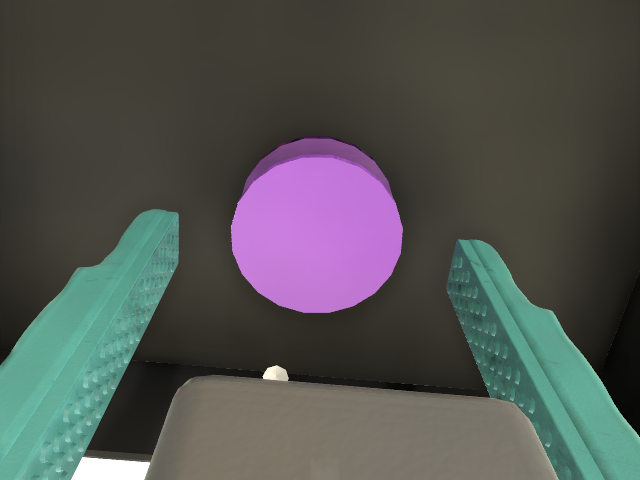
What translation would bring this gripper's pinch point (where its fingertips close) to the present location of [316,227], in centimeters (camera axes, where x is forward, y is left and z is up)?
(0.2, 0.0, 0.7)

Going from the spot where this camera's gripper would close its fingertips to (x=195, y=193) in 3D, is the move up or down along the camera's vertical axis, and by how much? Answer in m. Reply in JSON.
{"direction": "up", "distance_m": 0.019}

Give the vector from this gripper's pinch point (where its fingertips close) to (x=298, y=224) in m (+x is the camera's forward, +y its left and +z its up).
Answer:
(0.002, 0.005, 0.008)

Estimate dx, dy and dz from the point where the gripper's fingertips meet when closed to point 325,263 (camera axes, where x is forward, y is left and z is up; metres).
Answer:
(0.007, -0.003, -0.004)

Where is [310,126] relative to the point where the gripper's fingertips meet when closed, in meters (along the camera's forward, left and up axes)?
(0.014, 0.002, 0.039)

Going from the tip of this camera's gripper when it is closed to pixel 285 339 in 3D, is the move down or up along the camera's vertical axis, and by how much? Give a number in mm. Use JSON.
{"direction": "down", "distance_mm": 34}

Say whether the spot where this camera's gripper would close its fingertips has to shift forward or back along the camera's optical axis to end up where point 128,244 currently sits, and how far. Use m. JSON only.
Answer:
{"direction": "back", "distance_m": 0.028}

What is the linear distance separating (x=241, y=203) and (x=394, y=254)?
4.9cm

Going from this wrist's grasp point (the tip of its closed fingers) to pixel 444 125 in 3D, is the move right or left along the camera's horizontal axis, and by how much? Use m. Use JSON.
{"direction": "right", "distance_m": 0.041}

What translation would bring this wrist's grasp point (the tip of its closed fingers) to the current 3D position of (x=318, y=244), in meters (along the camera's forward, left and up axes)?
(0.005, -0.001, 0.002)

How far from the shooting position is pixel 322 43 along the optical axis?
172mm

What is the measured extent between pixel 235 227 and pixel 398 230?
0.049 metres

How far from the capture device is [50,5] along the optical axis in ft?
0.549

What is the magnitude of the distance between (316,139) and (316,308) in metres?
0.054

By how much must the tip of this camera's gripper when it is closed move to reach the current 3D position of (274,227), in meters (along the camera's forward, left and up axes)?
(0.002, 0.013, 0.007)

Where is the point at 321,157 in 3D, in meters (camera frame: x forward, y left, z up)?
(0.162, 0.000, 0.023)

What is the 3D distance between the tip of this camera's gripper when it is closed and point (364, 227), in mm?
16

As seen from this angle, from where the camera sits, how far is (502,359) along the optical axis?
123 mm

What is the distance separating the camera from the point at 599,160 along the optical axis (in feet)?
0.614

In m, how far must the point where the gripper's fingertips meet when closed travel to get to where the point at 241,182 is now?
0.040
